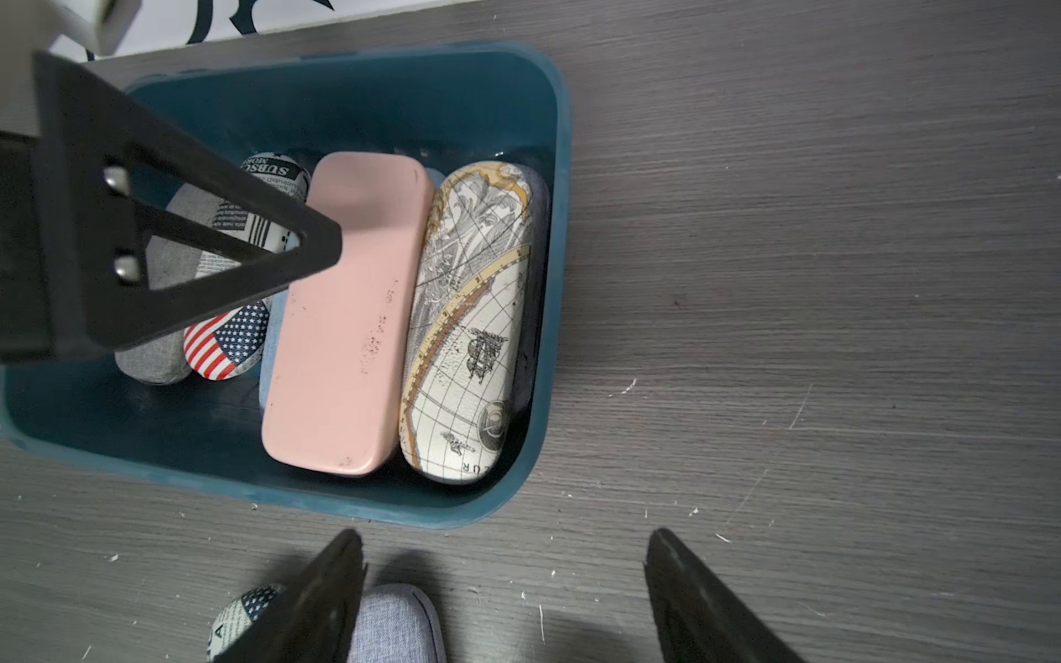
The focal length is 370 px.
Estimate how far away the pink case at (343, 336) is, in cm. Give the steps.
Real size ≈ 16.6 cm
Edge pixels: (324, 471), (370, 153)
Apparent size = √((370 − 324)² + (471 − 153)²) = 321 px
Distance from the camera = focal length × real size ÷ apparent size = 370 × 16.6 ÷ 321 = 19.1 cm
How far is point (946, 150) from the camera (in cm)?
22.5
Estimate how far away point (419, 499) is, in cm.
17.7
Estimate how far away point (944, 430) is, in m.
0.194
